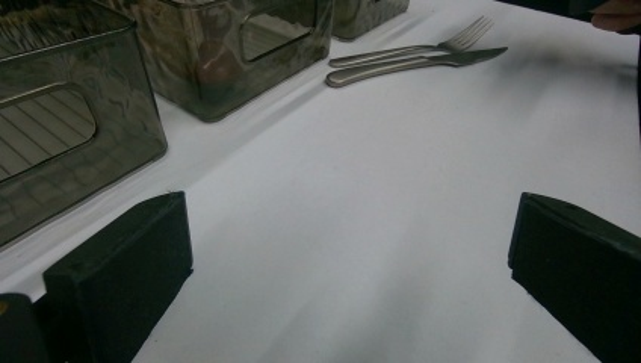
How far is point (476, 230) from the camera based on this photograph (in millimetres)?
182

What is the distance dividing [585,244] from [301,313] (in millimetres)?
108

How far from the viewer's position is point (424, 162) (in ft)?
0.713

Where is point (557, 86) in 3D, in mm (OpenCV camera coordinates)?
(224, -90, 308)

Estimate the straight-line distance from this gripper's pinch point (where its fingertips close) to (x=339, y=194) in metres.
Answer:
0.079

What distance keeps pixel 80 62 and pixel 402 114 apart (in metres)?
0.203

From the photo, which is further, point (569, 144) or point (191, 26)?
point (569, 144)

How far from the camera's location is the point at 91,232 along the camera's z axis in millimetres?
161

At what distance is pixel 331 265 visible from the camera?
0.160m

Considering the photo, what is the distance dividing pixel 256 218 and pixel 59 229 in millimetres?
96

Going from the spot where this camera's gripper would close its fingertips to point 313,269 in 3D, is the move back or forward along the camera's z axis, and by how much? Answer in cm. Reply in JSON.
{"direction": "forward", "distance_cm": 4.4}

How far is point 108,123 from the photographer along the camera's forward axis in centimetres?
16.1

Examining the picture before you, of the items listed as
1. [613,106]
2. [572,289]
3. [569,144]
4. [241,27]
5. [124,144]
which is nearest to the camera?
[572,289]

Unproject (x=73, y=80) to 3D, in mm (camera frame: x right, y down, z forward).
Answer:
(-106, -43, 140)

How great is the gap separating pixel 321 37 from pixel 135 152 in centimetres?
18.1

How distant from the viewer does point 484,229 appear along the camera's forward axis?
18.3 centimetres

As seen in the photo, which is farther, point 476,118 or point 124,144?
point 476,118

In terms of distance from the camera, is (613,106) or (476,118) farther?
(613,106)

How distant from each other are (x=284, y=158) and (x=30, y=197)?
127 mm

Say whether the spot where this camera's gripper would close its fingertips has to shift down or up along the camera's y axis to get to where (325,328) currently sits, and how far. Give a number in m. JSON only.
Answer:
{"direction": "down", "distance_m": 0.055}

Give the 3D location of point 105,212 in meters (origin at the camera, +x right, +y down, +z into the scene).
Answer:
(-0.113, 0.016, 0.170)

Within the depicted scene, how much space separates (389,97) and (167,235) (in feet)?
0.759

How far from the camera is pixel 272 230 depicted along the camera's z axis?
0.561ft

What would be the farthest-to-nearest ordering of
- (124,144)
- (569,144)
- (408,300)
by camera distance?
(569,144) > (124,144) > (408,300)

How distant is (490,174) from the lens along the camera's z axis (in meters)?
0.215

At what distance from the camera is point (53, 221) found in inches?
6.41

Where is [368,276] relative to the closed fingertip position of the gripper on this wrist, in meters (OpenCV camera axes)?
(0.013, 0.038, 0.044)
